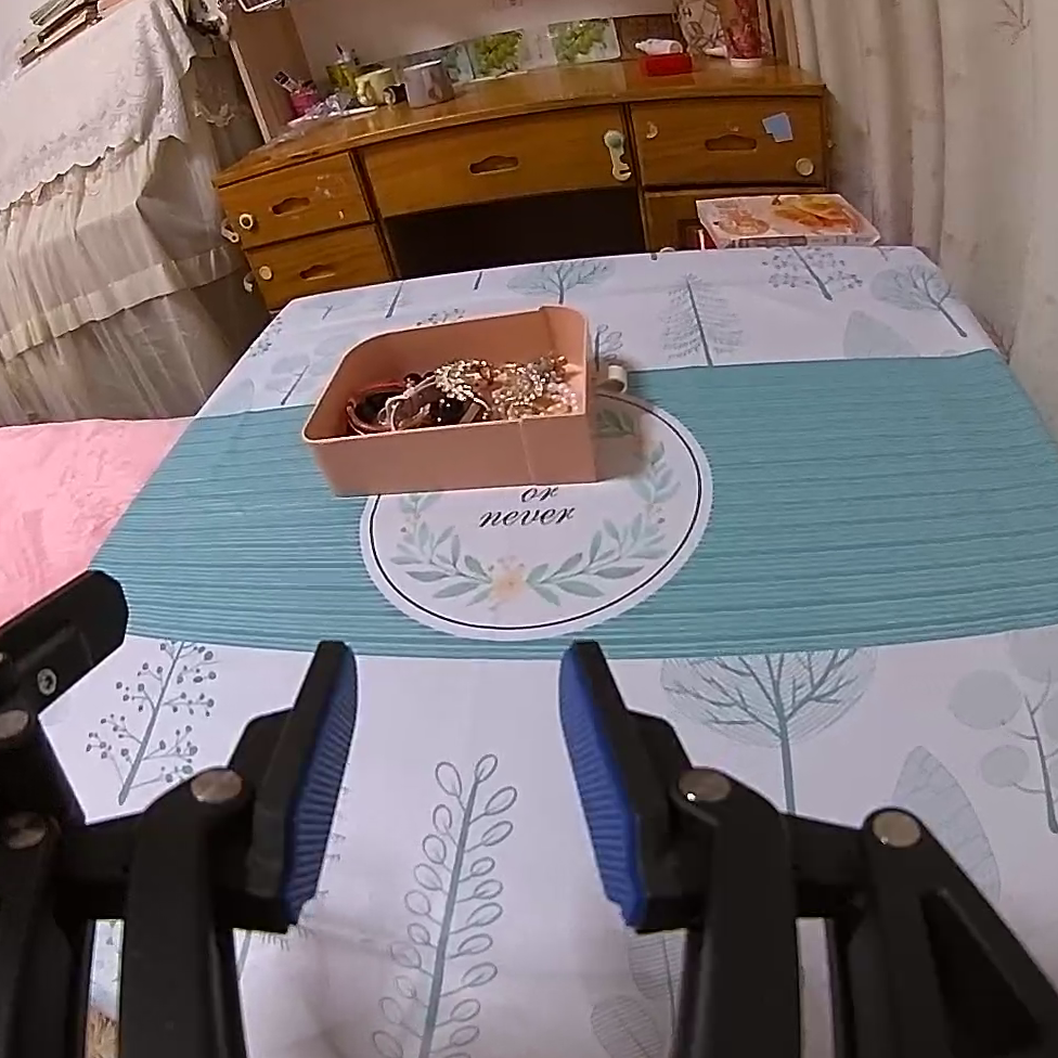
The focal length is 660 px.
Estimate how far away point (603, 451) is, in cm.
39.3
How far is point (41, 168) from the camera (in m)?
1.292
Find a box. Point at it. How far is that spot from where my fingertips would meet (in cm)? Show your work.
Where the fingertips would meet: pixel (462, 669), depth ≈ 12.9 cm
Box: pixel (547, 447), depth ≈ 36.4 cm
Ahead = object depth − fingertip depth = 36.4 − 12.9 = 23.5 cm
Right of the fingertips ≈ 4.9 cm
Down from the fingertips ≈ -5.8 cm
Distance = √(ahead² + right² + down²) = √(23.5² + 4.9² + (-5.8)²) = 24.7 cm
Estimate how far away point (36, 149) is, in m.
1.285
